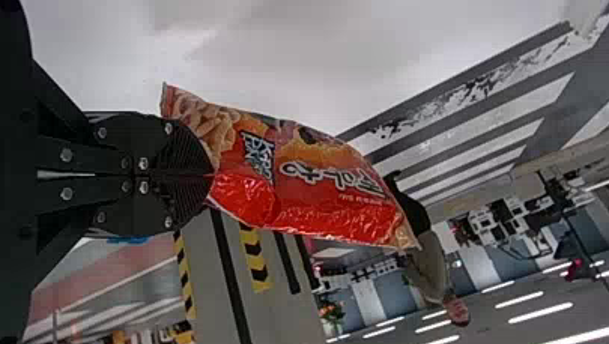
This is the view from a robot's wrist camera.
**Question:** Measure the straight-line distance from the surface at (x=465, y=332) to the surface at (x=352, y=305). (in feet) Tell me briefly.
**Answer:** Somewhere around 23.0 ft.

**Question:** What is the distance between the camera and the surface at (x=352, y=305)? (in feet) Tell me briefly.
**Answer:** Its depth is about 45.3 ft.

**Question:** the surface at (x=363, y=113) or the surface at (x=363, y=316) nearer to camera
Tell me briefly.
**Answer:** The surface at (x=363, y=113) is closer to the camera.

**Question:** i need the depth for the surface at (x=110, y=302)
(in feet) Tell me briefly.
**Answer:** Approximately 16.4 ft.

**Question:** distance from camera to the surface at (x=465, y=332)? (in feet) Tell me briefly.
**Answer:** 23.9 ft or so.

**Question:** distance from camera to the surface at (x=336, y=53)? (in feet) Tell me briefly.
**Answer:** 1.3 ft, roughly.

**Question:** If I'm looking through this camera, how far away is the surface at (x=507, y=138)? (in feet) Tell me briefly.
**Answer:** 12.2 ft, roughly.

